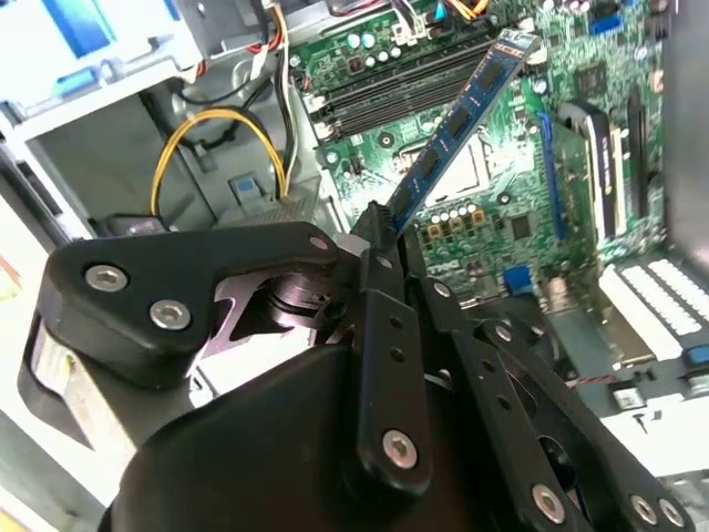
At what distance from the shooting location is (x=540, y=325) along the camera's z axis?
303 mm

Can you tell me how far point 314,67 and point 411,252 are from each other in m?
0.212

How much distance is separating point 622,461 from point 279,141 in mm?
302

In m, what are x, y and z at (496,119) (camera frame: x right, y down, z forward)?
(0.104, -0.104, 0.317)

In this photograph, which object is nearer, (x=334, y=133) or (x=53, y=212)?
(x=53, y=212)

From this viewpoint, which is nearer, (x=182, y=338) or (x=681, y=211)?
(x=182, y=338)

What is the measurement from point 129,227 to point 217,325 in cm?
14.6

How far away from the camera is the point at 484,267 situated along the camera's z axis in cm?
38.0

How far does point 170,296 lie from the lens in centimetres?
7.6

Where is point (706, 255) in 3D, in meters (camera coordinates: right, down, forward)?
(0.261, -0.005, 0.321)

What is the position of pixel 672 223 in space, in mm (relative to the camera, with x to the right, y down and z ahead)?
(256, -31, 348)

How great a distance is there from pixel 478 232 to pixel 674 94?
0.530 feet

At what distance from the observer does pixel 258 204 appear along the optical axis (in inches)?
13.72

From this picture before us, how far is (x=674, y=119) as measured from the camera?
305 millimetres

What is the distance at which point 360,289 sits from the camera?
0.106 m

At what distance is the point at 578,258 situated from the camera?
1.078ft

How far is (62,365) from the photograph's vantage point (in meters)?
0.073

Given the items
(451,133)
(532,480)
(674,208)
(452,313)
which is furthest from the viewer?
(674,208)

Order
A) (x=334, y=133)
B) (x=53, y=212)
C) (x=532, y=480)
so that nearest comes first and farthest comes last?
(x=532, y=480)
(x=53, y=212)
(x=334, y=133)

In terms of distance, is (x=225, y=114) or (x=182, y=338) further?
(x=225, y=114)

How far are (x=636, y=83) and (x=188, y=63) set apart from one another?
0.970ft

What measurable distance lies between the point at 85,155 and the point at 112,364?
0.637ft

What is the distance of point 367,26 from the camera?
289 mm
